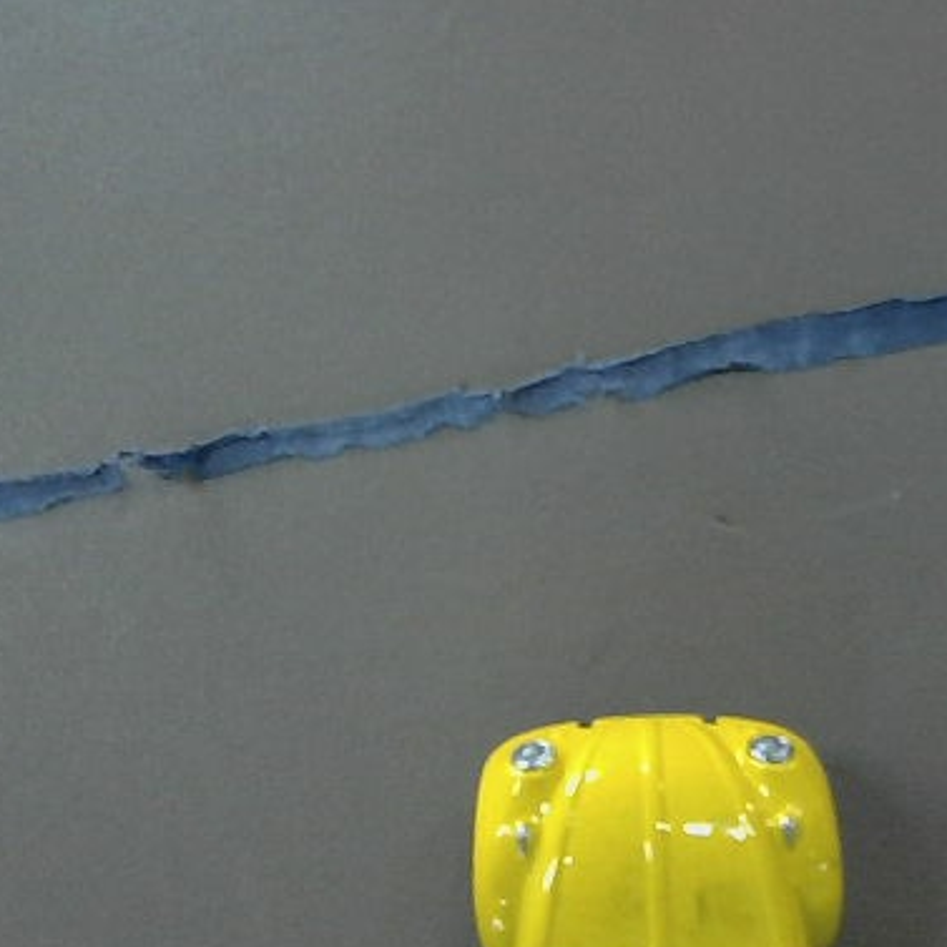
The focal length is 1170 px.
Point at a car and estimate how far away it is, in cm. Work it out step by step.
Position in the image: (654, 850)
Endpoints: (473, 885), (842, 885)
Size in pixels = 842 − 473 = 369 px
Actual size ≈ 4.5 cm
Depth = focal length × actual size / size in pixels = 1170 × 4.5 / 369 = 14.3 cm
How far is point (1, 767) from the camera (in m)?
0.19
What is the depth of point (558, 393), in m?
0.20
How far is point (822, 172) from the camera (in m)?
0.20
